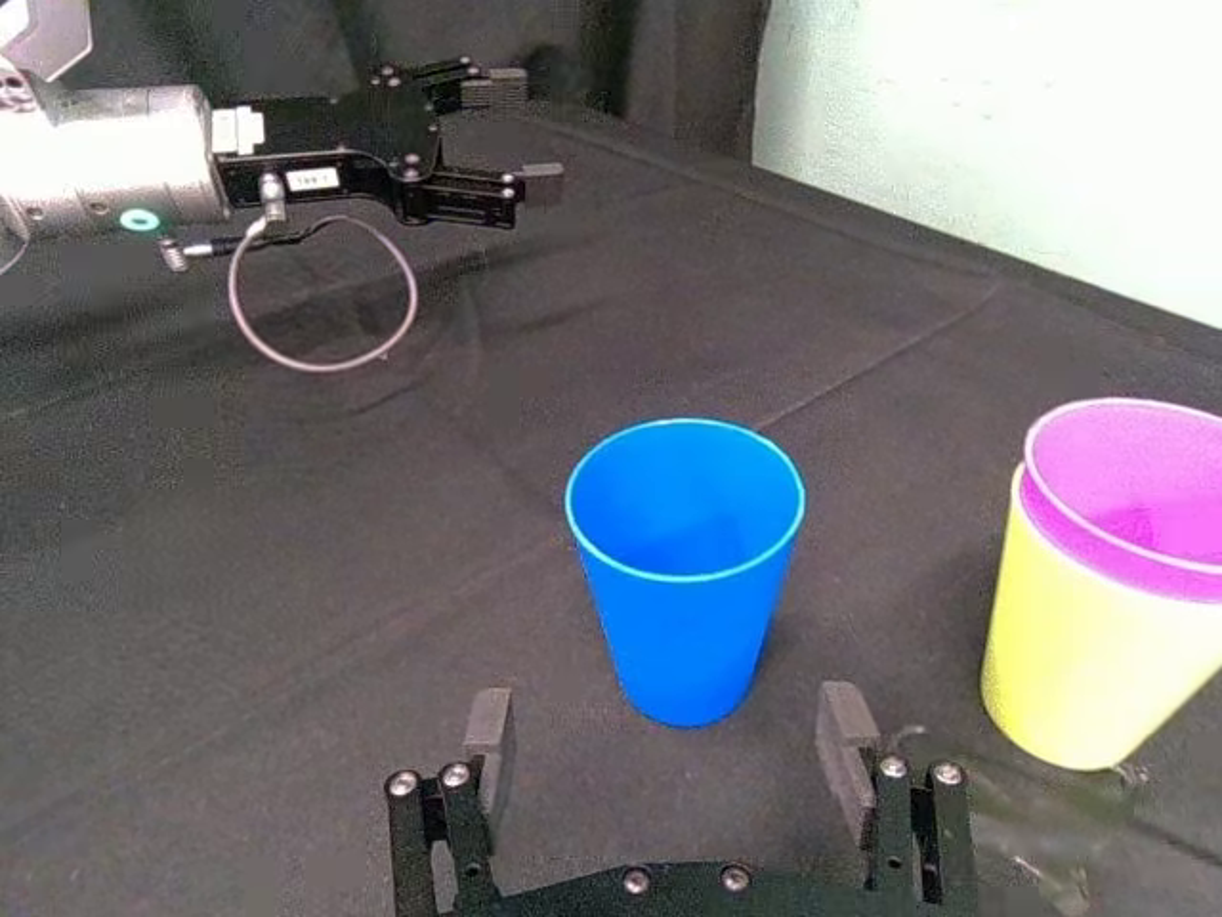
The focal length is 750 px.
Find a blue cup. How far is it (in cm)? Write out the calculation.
Location: (684, 511)
Opposite edges: (659, 421), (746, 694)
Size in pixels = sqrt((746 - 659)**2 + (694 - 421)**2) = 287 px
Real size ~ 8.9 cm
Distance = focal length * real size / size in pixels = 750 * 8.9 / 287 = 23.3 cm
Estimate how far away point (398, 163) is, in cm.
32.6
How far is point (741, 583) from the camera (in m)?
0.183
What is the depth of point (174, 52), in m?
0.647
